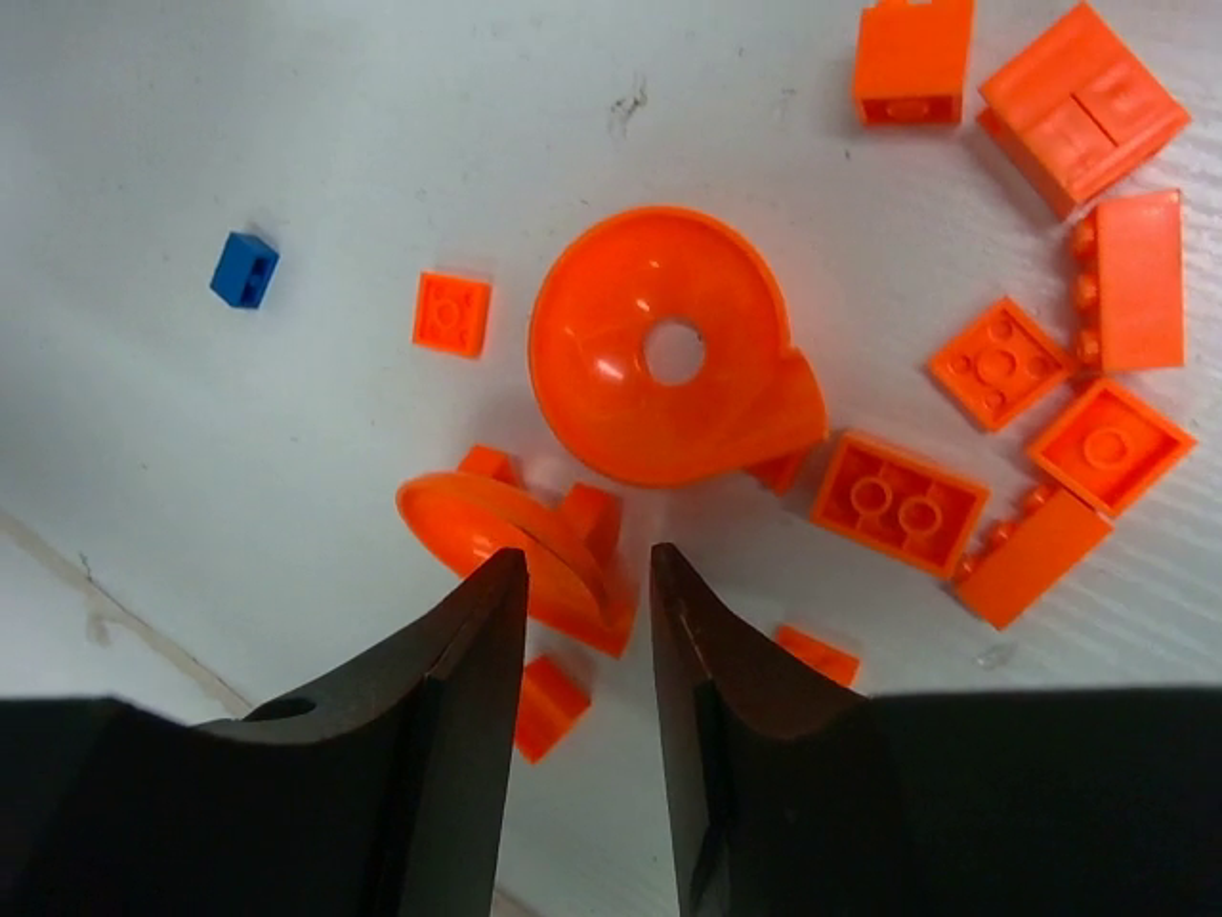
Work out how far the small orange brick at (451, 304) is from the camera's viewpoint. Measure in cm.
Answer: Roughly 16.2 cm.
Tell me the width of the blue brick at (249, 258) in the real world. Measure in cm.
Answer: Just about 1.3 cm.
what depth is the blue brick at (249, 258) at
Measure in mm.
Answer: The depth is 180 mm.
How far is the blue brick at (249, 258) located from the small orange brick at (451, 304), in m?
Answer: approx 0.058 m
